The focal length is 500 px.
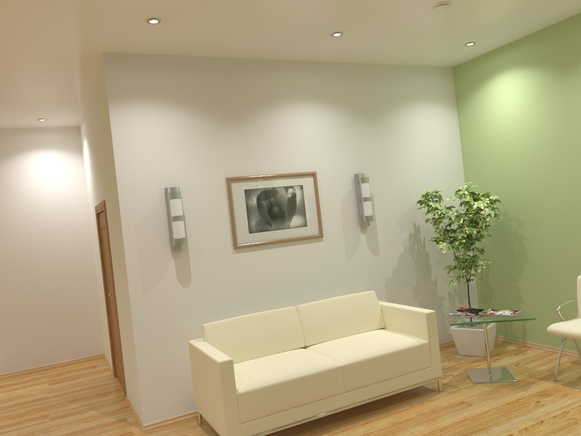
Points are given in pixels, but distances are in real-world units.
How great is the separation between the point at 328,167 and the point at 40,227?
14.0 feet

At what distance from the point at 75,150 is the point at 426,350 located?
5546 mm

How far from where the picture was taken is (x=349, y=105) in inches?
218

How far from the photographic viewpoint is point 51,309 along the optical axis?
277 inches

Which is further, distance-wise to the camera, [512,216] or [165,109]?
[512,216]

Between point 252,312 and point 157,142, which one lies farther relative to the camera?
point 252,312

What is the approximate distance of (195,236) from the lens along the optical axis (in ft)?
15.5

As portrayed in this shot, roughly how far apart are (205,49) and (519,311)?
3785mm

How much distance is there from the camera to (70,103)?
598 cm

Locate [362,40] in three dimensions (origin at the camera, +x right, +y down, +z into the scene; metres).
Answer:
(0.70, -1.71, 4.86)

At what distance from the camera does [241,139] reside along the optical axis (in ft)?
16.3

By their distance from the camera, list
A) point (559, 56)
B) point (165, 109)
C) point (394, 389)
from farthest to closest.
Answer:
point (559, 56), point (165, 109), point (394, 389)

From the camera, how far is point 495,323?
5.59 m

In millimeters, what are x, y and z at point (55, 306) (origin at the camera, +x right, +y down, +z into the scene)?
(-3290, 1245, 7055)

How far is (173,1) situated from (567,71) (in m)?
3.78

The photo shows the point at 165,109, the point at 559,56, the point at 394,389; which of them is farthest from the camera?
the point at 559,56

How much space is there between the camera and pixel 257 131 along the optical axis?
504 cm

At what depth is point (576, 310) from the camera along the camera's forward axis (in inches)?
200

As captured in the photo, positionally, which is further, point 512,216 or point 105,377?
point 105,377

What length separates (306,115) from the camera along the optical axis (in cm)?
529

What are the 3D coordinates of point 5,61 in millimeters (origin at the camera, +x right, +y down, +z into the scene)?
(-2488, -1364, 4390)

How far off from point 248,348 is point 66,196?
13.7ft

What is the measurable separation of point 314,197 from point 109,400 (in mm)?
3064
